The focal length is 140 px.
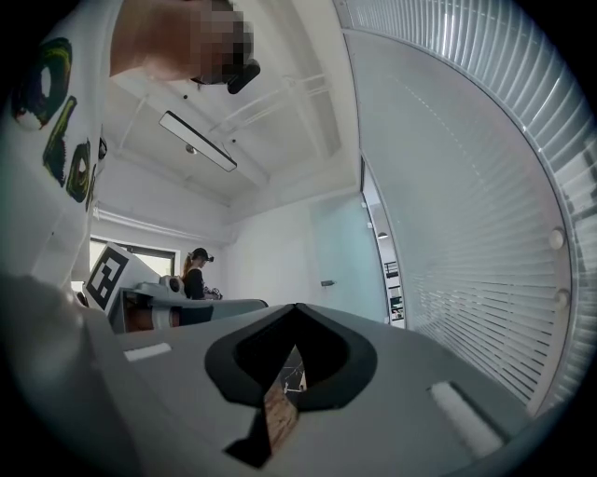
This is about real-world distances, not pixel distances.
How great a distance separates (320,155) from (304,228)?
1397 mm

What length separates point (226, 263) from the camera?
9.460ft

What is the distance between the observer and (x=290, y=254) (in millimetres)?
2320

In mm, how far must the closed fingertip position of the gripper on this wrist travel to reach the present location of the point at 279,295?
2387

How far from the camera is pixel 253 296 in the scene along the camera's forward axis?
2471mm

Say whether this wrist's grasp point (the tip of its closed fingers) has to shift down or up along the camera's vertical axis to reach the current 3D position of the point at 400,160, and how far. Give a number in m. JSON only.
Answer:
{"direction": "up", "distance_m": 0.453}

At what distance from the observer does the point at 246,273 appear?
103.04 inches

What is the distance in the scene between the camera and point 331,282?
1.96 m

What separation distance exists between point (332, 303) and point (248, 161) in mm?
2814

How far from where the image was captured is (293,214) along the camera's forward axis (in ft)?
8.03

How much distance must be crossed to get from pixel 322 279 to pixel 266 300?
1095mm

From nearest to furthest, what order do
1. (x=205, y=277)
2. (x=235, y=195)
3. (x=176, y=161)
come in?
(x=176, y=161), (x=205, y=277), (x=235, y=195)

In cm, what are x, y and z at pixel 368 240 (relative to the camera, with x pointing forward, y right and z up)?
(190.5, 100.2, -6.7)

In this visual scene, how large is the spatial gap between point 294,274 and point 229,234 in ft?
5.85

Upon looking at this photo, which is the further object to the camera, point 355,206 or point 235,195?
point 235,195

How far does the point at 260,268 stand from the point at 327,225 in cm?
142.0

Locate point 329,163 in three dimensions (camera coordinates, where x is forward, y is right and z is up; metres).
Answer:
(2.391, 0.562, 1.335)

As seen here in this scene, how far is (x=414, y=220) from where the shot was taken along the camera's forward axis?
2.089ft

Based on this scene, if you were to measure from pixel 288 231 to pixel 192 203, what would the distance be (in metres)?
2.08

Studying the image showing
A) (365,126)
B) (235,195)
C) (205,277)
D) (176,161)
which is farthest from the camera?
(235,195)

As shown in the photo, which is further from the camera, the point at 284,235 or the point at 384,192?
the point at 284,235

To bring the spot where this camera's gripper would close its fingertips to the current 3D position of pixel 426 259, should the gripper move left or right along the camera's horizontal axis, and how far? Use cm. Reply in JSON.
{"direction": "right", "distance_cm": 65.9}

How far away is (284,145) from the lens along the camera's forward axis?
89.17 inches

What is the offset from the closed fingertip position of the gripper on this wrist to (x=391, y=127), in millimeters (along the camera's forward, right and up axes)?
(442, 487, 622)

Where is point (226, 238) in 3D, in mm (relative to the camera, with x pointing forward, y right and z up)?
(2917, -1609, -42)

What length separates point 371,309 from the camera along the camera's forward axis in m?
1.73
